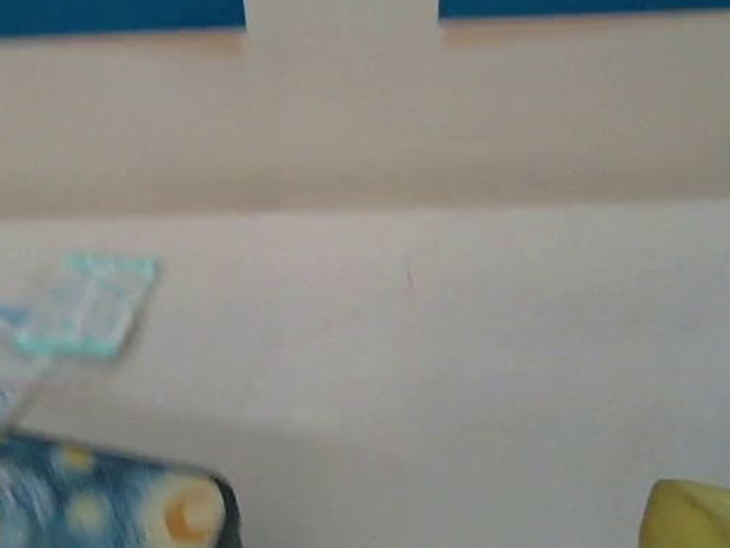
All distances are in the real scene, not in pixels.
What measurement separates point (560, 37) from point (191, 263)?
0.924 feet

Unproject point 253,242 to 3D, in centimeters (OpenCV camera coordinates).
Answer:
(-7.9, -2.2, 45.7)

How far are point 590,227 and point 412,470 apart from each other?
0.236 metres

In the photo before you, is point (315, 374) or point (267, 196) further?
point (267, 196)

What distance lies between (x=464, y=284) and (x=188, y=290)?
0.177 m

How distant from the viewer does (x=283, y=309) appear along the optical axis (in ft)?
1.334

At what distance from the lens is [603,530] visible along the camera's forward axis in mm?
301

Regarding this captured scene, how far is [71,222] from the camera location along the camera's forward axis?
1.558ft

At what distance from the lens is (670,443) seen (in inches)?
13.22

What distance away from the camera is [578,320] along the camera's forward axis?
0.399 metres

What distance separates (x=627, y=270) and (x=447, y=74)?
0.172 m

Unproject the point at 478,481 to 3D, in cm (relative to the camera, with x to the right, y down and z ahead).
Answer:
(5.3, 9.9, 31.8)

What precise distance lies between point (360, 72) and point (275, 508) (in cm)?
27.9

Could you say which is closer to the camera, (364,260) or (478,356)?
(478,356)

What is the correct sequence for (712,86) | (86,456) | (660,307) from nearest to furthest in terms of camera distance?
(86,456) < (660,307) < (712,86)

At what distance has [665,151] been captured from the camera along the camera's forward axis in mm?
484

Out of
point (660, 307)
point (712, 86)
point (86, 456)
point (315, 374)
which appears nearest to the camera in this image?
point (86, 456)

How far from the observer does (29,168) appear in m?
0.466

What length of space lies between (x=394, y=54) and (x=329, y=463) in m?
0.261

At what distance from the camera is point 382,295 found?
415 millimetres

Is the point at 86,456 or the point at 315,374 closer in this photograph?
the point at 86,456

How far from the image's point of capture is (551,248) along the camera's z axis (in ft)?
1.477

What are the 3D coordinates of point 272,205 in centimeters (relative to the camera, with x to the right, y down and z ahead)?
(-7.1, -5.2, 49.4)
